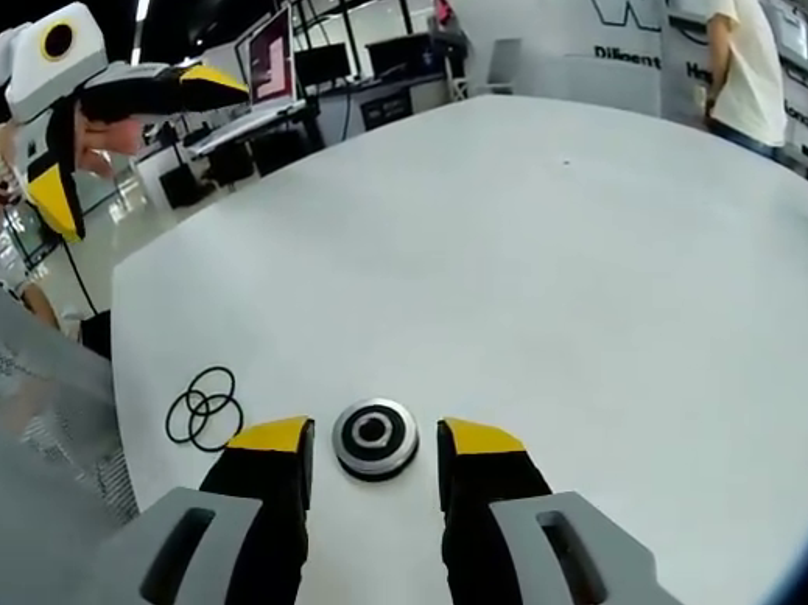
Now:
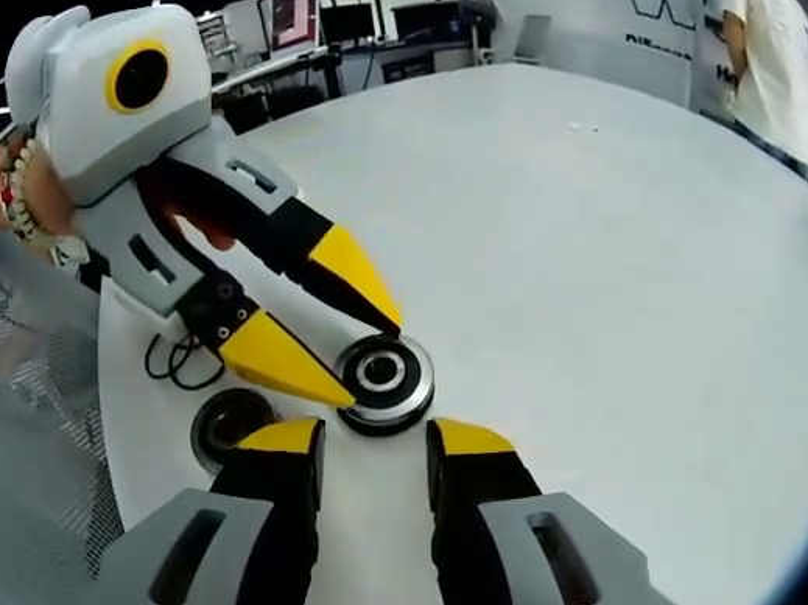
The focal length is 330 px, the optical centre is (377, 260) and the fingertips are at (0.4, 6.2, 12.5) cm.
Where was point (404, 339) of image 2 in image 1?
[391, 402]
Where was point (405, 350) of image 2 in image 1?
[392, 412]
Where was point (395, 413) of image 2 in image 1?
[386, 463]
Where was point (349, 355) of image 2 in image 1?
[346, 417]
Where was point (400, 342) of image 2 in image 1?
[388, 405]
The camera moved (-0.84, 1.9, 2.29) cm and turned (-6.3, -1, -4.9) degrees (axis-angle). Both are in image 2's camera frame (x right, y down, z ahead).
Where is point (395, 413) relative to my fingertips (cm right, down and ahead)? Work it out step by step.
Same point in image 1: (386, 463)
Lens distortion: too large to triangulate
Estimated depth ≈ 11.4 cm
Right of the camera ≈ 0.7 cm
Down from the camera ≈ 5.7 cm
Offset = (right, down, depth) - fingertips = (0.7, 5.7, 11.4) - (0.4, 6.2, 12.5) = (0.3, -0.5, -1.1) cm
Between the fingers? yes
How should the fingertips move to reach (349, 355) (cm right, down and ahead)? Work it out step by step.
Same point in image 1: (346, 417)
Lens distortion: too large to triangulate
Estimated depth ≈ 13.4 cm
Right of the camera ≈ -1.2 cm
Down from the camera ≈ 4.0 cm
Offset = (right, down, depth) - fingertips = (-1.2, 4.0, 13.4) - (0.4, 6.2, 12.5) = (-1.6, -2.2, 0.9) cm
Between the fingers? no
